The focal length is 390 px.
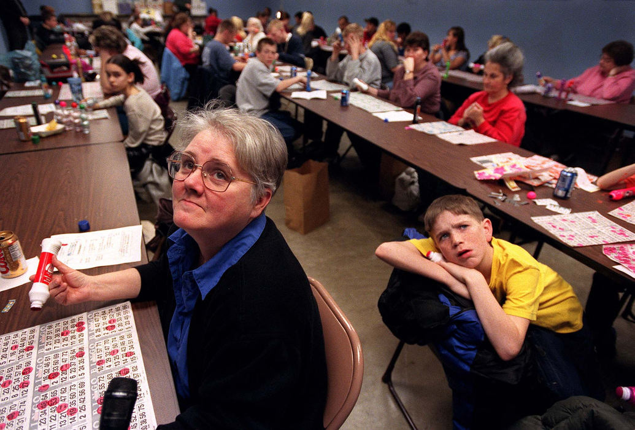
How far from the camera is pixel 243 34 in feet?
24.6

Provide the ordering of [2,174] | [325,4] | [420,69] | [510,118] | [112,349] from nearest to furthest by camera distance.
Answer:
1. [112,349]
2. [2,174]
3. [510,118]
4. [420,69]
5. [325,4]

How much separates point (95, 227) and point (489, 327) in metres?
1.45

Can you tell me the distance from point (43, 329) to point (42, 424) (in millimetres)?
302

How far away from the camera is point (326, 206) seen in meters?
3.15

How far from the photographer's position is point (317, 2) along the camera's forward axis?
1070cm

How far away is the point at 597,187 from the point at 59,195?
2.59 meters

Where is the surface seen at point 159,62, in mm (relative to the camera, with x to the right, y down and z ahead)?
(-3402, -3277, 8281)

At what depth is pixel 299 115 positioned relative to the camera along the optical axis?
19.5 feet

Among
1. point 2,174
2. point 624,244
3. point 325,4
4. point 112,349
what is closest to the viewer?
point 112,349

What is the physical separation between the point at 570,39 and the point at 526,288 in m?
5.78

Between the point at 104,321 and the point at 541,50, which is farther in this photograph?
the point at 541,50

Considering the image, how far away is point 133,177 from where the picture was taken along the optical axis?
292 cm

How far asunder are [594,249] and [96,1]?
1325cm

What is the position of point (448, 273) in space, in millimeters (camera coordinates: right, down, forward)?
(446, 197, 1308)

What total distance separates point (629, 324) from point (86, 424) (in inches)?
107

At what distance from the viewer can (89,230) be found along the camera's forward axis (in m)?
1.46

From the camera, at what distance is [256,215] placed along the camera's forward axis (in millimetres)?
1030

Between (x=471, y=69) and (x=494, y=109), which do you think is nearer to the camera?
(x=494, y=109)

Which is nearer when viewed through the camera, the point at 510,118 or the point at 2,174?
the point at 2,174

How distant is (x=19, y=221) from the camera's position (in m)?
1.50

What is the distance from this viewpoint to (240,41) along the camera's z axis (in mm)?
7312

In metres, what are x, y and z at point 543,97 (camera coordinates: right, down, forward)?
(2.49, -1.29, 4.24)
